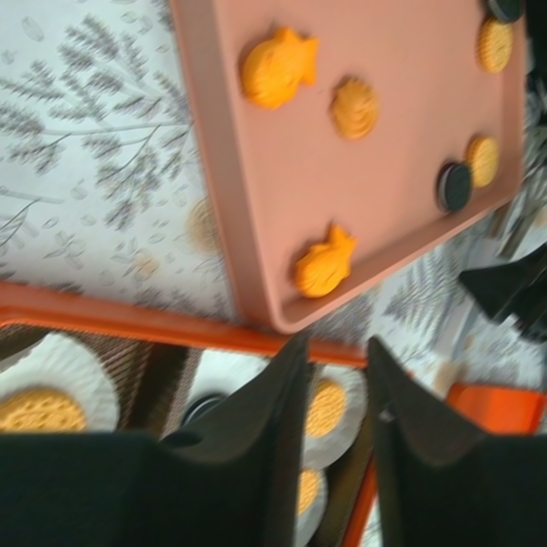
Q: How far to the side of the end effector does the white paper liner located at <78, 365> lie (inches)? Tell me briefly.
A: 5.6 inches left to line up with the white paper liner located at <78, 365>.
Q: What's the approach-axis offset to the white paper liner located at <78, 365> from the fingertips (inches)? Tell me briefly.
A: That'd be 2.1 inches.
